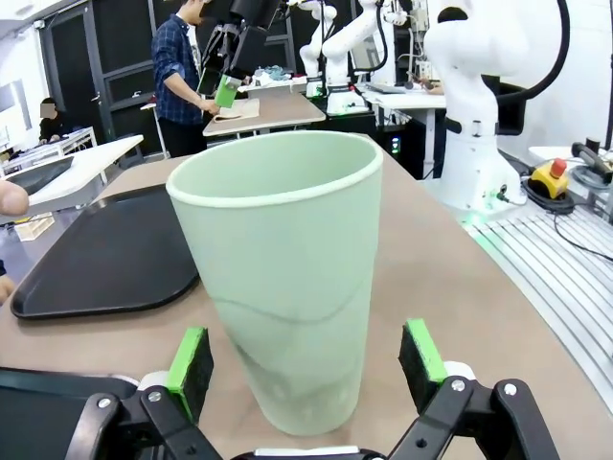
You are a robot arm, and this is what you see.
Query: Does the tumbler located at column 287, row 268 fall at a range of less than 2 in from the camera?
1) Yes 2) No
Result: 2) No
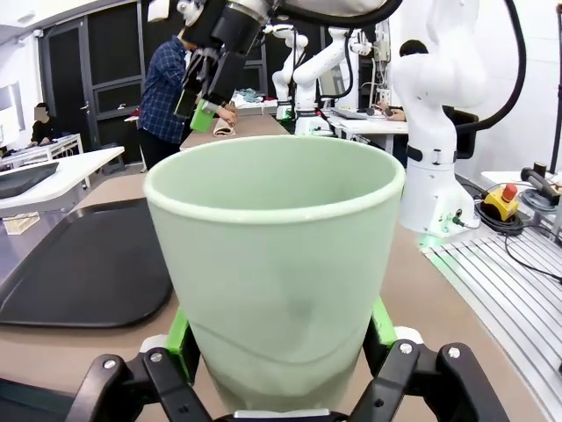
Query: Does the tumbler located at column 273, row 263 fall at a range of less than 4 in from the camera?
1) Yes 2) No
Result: 1) Yes
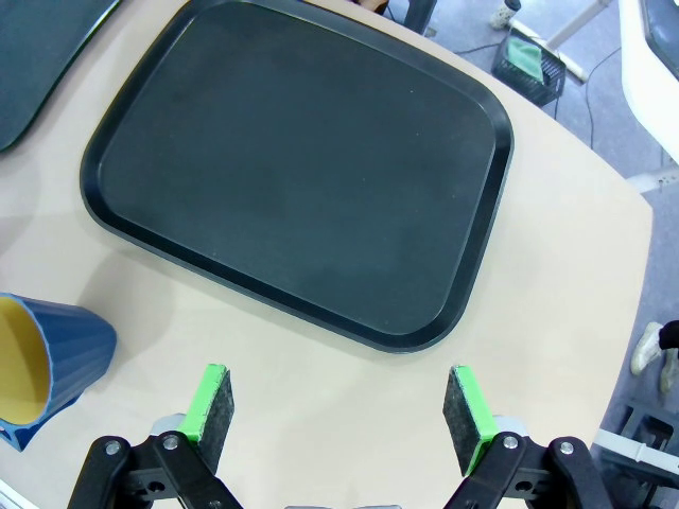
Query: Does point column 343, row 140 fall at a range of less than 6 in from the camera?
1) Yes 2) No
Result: 2) No
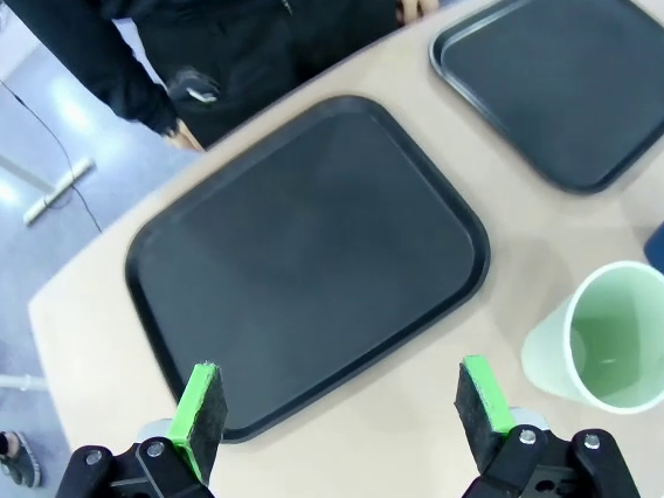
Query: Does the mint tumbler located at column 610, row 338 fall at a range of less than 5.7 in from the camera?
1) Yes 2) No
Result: 2) No
